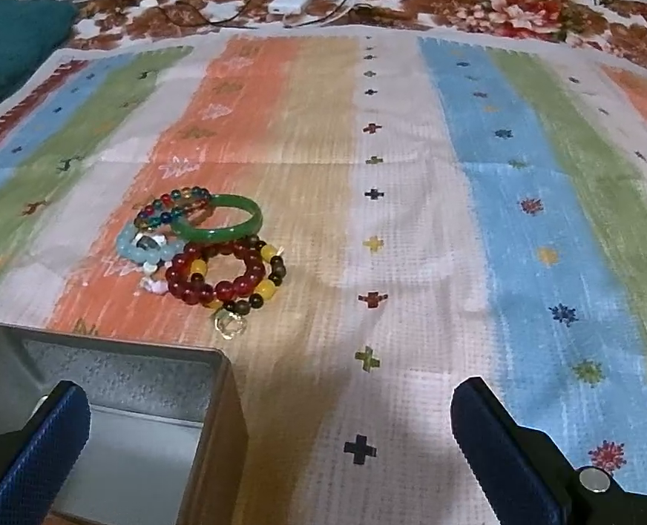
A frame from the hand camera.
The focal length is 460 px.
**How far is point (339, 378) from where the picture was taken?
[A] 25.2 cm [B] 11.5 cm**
[A] 25.2 cm

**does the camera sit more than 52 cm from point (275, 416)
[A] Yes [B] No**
[B] No

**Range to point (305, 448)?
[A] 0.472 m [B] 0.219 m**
[B] 0.219 m

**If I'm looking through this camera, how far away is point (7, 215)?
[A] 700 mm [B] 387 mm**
[B] 387 mm

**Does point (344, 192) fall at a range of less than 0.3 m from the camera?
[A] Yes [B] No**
[B] No

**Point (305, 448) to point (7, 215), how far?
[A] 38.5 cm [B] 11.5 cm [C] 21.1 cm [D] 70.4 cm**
[A] 38.5 cm

